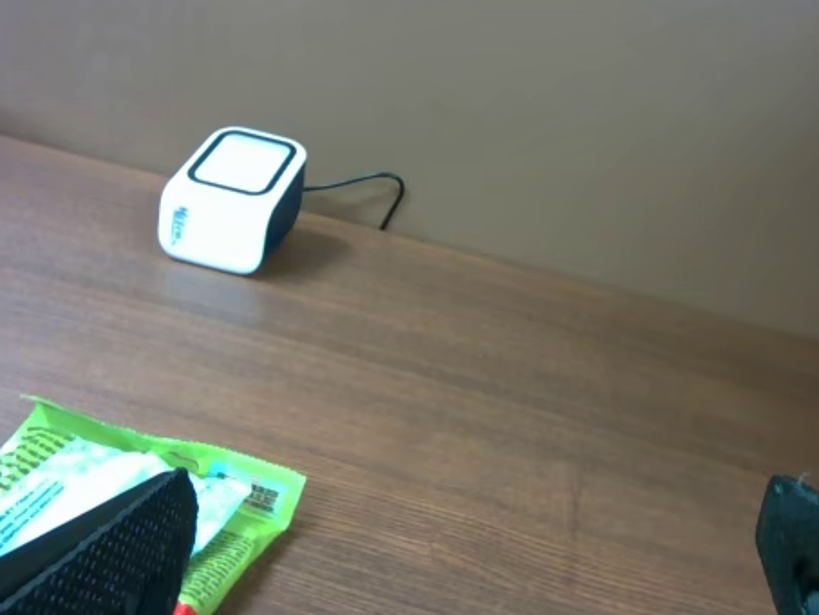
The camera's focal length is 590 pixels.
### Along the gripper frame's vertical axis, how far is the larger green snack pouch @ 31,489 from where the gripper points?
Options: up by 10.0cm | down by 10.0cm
down by 10.0cm

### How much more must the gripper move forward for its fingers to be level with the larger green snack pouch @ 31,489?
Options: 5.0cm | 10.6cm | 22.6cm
10.6cm

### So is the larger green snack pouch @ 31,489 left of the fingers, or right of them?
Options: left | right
left

